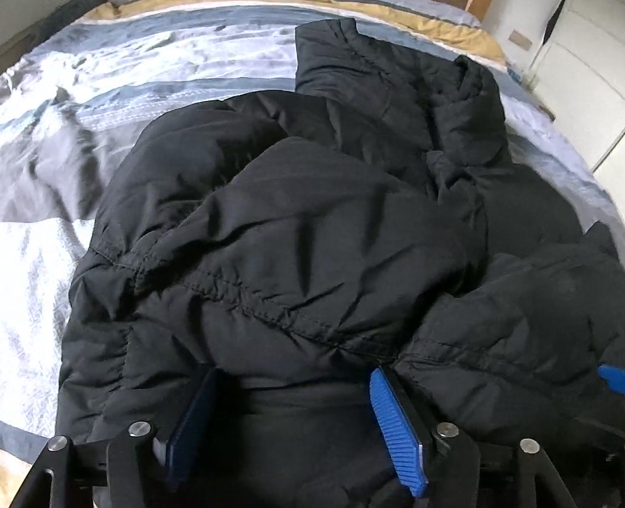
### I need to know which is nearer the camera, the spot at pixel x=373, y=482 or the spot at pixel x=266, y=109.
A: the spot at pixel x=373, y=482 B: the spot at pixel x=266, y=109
A

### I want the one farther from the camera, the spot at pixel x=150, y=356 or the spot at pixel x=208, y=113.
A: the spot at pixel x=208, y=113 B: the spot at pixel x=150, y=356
A

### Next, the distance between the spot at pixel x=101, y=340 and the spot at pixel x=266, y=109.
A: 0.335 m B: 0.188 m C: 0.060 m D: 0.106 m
B

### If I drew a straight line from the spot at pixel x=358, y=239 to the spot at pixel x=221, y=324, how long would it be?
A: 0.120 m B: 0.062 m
B

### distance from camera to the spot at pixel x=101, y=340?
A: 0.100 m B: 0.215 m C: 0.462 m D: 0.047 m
A

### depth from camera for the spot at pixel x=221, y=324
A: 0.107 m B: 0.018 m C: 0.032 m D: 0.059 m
A

